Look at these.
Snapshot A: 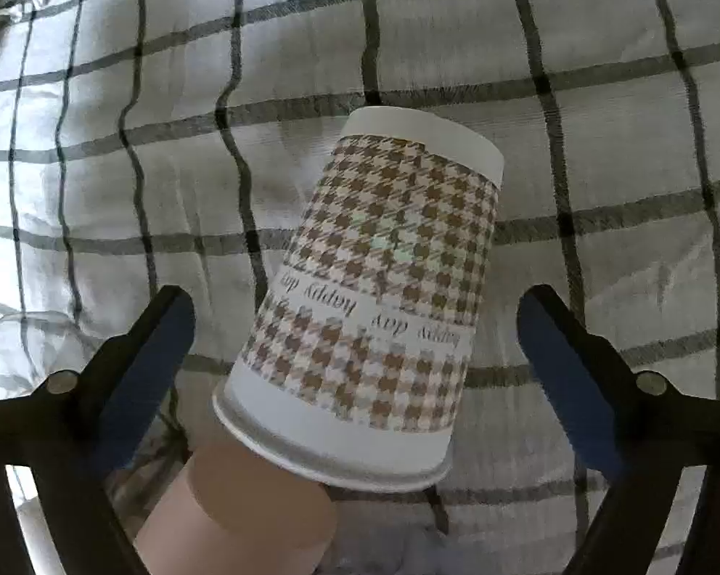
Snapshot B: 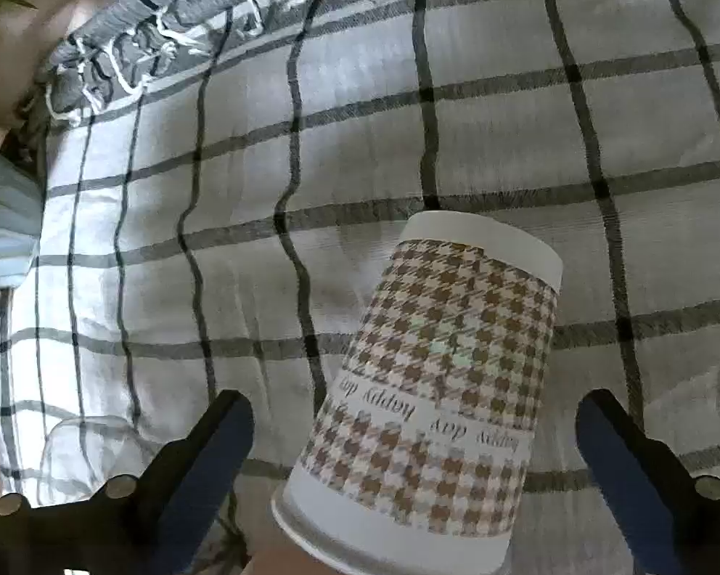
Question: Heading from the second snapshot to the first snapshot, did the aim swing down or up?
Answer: Down.

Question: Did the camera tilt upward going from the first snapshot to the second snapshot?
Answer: Yes.

